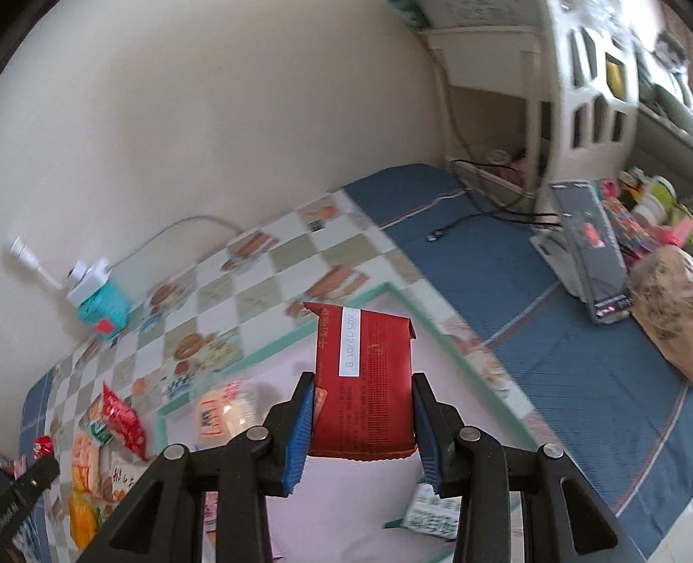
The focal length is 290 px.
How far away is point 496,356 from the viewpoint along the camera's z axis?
230mm

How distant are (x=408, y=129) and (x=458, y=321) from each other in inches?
16.44

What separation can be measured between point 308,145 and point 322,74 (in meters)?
0.13

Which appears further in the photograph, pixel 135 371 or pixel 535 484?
pixel 135 371

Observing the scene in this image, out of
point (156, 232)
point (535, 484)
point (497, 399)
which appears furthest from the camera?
point (156, 232)

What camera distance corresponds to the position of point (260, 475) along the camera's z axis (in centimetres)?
6.1

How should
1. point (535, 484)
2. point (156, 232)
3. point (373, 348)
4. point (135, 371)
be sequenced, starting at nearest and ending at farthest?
point (535, 484) < point (373, 348) < point (135, 371) < point (156, 232)

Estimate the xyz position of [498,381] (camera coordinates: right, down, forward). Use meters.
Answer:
(0.133, 0.085, 0.213)

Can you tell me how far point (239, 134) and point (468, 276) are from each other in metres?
0.40

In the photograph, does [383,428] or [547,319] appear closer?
[383,428]

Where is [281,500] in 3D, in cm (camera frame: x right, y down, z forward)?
(-5.7, 18.0, 18.2)

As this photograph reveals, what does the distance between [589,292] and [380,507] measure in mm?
282

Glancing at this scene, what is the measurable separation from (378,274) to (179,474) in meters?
0.30

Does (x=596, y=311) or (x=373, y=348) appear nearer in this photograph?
(x=373, y=348)

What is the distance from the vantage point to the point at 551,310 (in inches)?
9.63

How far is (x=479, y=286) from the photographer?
0.29m

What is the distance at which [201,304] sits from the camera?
0.39 metres

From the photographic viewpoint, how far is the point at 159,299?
435 millimetres

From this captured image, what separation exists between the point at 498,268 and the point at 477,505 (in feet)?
1.00

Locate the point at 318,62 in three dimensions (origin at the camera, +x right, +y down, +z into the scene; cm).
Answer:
(-5.0, -36.3, 36.9)

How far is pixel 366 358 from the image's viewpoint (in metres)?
0.11

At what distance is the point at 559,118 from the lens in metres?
0.23

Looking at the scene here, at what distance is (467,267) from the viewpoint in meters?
0.31
